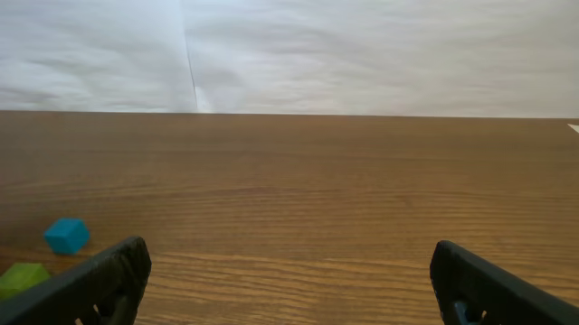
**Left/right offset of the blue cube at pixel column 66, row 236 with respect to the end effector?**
My estimate is 237 millimetres left.

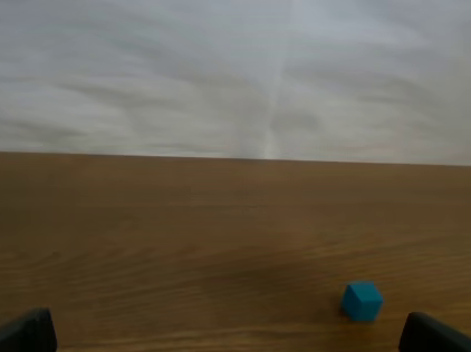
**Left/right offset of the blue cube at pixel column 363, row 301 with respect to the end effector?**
My estimate is 120 millimetres right.

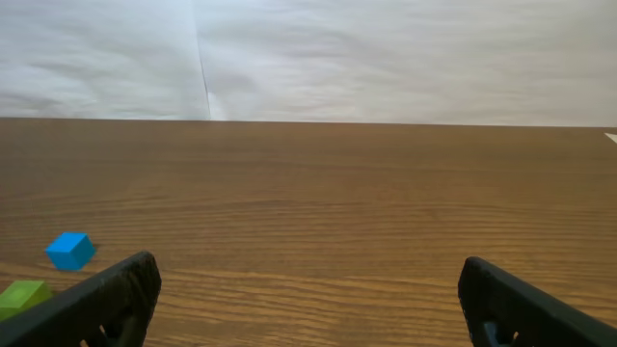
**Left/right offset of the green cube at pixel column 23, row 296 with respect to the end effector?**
My estimate is 241 millimetres left.

